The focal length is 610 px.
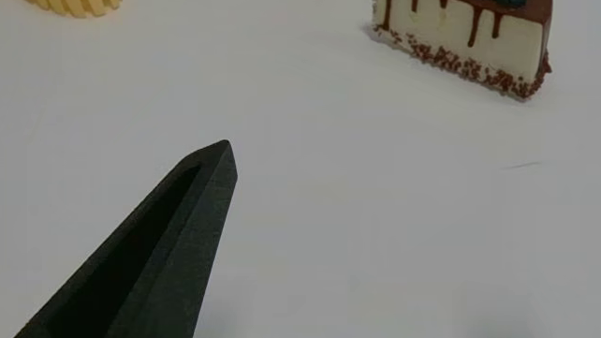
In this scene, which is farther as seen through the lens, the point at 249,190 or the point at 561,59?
the point at 561,59

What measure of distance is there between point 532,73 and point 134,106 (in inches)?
7.55

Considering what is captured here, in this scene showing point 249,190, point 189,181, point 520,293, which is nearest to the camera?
point 189,181

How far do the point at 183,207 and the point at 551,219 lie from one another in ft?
0.59

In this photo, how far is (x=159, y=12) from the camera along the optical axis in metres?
0.37

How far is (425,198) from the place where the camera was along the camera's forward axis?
24.9 centimetres

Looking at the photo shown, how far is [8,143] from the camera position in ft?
0.91

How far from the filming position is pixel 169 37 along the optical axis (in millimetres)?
345

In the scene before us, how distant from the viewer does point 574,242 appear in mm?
228

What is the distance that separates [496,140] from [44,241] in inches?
7.61

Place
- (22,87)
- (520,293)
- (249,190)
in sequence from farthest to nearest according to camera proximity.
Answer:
(22,87) → (249,190) → (520,293)

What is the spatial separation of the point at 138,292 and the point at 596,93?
293mm

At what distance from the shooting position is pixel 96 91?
307mm

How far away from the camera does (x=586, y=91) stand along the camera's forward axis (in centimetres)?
31.1

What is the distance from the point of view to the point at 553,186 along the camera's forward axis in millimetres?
253

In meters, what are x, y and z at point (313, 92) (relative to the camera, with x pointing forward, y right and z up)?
(0.308, 0.008, 0.038)

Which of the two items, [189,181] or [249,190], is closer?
[189,181]

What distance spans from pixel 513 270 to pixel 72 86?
22.1cm

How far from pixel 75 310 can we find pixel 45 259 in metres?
0.15

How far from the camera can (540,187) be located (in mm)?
254

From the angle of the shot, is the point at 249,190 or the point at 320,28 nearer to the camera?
the point at 249,190

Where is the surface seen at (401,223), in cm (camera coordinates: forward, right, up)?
(23.9, 4.1, -2.2)

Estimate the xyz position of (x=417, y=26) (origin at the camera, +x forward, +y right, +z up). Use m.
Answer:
(0.318, 0.063, 0.076)
